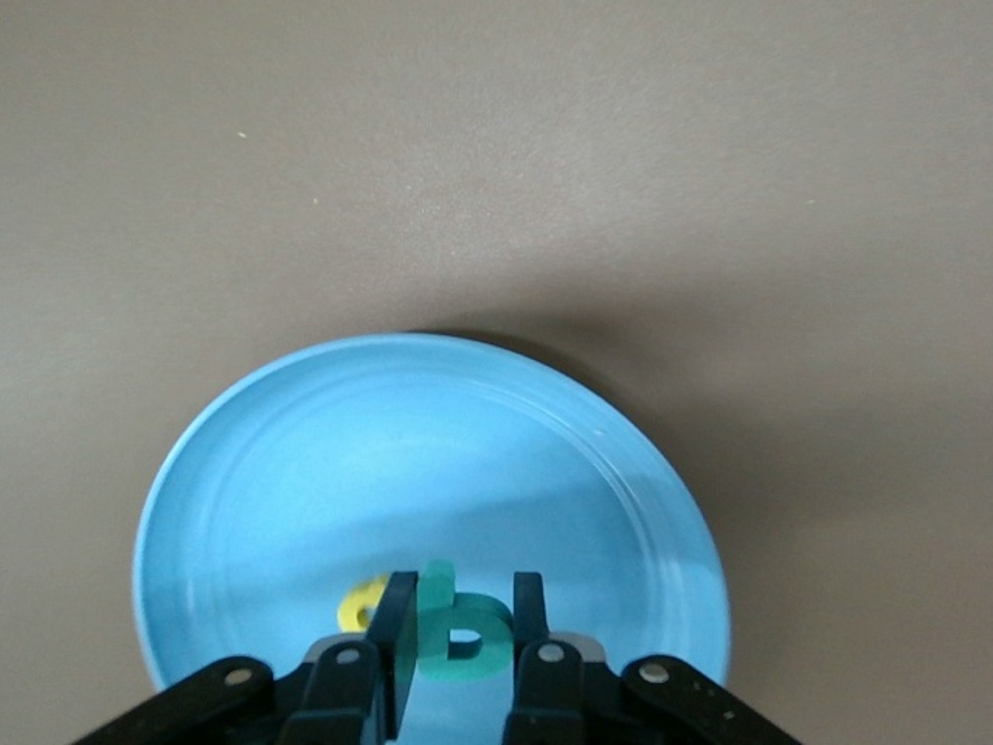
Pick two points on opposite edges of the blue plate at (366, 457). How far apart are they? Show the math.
True size ≈ 17.8 cm
Opposite edges: (145, 512), (696, 506)
Size in pixels = √((696 - 145)² + (512 - 506)²) = 551 px
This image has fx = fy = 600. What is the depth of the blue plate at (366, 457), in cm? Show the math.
Distance = focal length · true size / size in pixels = 600 · 17.8 / 551 = 19.4 cm
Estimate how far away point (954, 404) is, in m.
0.187
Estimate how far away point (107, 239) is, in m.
0.206
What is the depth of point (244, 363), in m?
0.210
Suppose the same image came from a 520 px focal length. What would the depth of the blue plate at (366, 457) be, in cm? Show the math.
Distance = focal length · true size / size in pixels = 520 · 17.8 / 551 = 16.8 cm
